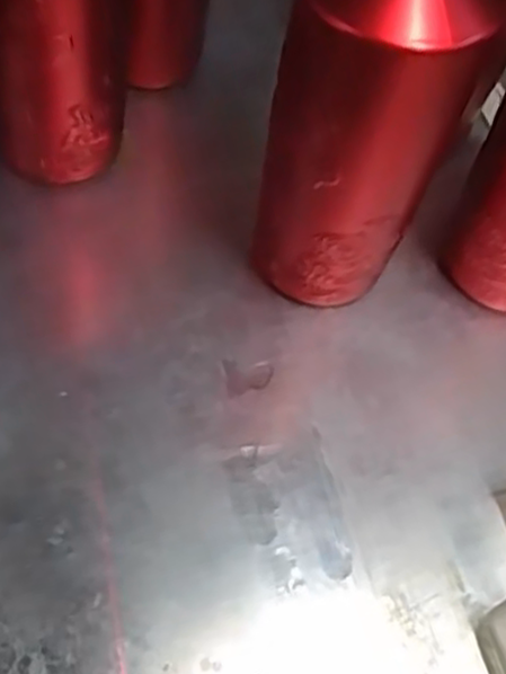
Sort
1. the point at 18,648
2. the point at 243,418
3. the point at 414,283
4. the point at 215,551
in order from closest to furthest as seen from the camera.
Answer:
1. the point at 18,648
2. the point at 215,551
3. the point at 243,418
4. the point at 414,283

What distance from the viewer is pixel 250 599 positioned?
35.4 centimetres

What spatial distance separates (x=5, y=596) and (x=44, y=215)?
21.6 centimetres

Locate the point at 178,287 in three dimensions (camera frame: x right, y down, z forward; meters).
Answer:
(-0.042, -0.028, 0.444)

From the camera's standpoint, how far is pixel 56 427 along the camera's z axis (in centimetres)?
38.4

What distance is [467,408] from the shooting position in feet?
1.388

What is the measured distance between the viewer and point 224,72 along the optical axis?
537mm

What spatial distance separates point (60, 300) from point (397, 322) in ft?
0.608

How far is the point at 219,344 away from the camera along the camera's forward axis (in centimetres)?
42.8

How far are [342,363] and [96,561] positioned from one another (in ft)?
0.531

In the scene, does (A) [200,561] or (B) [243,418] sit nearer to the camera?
(A) [200,561]

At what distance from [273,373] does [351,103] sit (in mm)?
153

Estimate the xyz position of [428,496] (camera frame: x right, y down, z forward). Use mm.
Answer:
(85, 77, 397)

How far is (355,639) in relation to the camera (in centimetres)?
35.4

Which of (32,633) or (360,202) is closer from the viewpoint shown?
(32,633)

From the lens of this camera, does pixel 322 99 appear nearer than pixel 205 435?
Yes

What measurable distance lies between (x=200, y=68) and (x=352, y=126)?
9.15 inches

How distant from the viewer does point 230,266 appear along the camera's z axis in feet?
1.499

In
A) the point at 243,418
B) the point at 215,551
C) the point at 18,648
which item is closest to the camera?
the point at 18,648

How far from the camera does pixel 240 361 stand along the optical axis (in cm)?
42.2

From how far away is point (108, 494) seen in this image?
1.212ft

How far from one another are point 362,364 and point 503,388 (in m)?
0.076

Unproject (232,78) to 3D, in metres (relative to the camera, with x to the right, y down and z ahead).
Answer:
(-0.014, -0.178, 0.538)
